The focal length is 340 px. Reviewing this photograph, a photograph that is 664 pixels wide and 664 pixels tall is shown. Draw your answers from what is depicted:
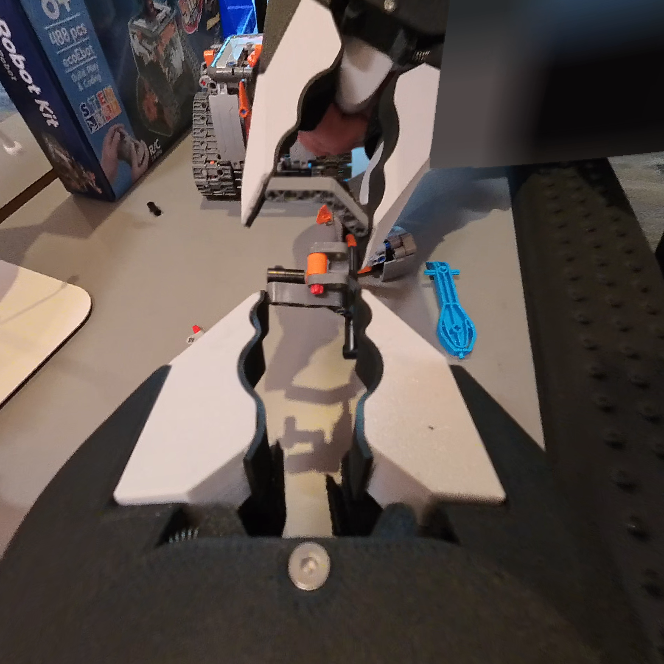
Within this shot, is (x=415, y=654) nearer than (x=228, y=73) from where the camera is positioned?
Yes

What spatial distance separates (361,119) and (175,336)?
196 millimetres

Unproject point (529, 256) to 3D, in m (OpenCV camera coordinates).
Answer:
(0.164, -0.063, 0.298)

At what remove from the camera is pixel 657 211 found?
1621 millimetres

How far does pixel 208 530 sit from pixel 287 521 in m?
0.148

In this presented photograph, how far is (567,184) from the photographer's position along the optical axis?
34.7 cm

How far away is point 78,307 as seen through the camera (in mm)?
261

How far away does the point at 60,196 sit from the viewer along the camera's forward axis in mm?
352

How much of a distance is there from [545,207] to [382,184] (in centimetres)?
23.6

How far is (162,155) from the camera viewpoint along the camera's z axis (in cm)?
40.3

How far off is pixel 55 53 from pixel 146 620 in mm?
383

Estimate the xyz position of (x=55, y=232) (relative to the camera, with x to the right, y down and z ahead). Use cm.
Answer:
(-27.4, -9.7, 31.9)

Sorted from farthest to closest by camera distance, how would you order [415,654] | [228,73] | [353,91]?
[228,73] > [353,91] > [415,654]

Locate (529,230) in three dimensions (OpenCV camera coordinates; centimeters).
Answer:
(17.3, -9.0, 31.4)

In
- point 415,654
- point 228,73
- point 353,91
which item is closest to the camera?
point 415,654

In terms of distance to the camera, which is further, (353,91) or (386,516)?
(353,91)

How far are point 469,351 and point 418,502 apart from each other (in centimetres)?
19.9

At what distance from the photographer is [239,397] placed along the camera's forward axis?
0.081m

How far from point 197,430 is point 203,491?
0.014 meters

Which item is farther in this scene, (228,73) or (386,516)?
(228,73)

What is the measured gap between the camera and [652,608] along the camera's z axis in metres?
0.157

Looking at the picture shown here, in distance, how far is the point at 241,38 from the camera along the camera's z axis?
306mm

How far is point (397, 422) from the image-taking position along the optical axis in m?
0.077
